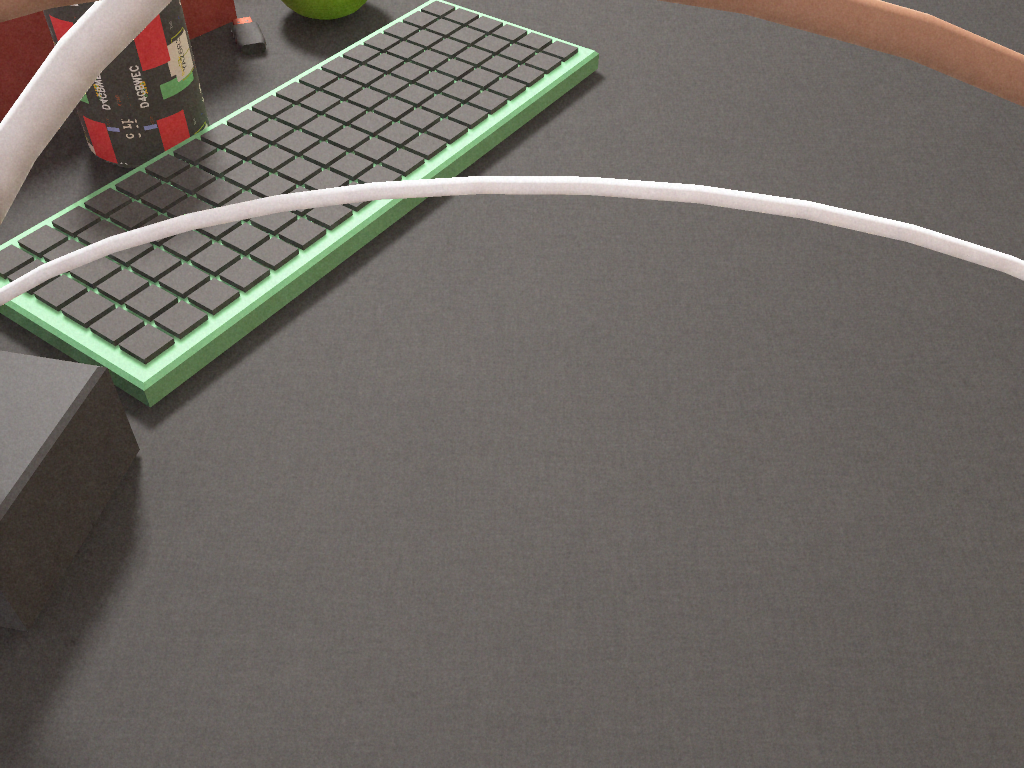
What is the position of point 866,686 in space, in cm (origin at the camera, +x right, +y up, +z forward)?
(11.8, -10.1, 32.7)

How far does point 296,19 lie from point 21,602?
1.516 feet

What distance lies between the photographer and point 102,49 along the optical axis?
256 millimetres

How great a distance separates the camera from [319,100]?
555 millimetres

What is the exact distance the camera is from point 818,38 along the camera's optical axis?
25.69 inches

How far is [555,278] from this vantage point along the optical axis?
47.4 cm

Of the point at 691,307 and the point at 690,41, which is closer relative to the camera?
the point at 691,307

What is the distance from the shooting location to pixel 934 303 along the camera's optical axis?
0.47 m

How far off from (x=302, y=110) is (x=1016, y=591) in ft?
1.39

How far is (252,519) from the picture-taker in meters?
0.37

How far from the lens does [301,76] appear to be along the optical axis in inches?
22.83

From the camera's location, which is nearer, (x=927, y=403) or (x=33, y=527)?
(x=33, y=527)

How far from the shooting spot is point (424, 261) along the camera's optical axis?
48.2 centimetres

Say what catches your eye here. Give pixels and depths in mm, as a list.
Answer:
- USB stick (248, 36): 626 mm

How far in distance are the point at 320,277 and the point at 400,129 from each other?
115 millimetres

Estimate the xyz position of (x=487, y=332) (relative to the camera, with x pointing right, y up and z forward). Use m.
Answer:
(-0.011, 0.023, 0.447)

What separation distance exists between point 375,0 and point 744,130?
0.28 meters

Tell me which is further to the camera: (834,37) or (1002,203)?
(1002,203)
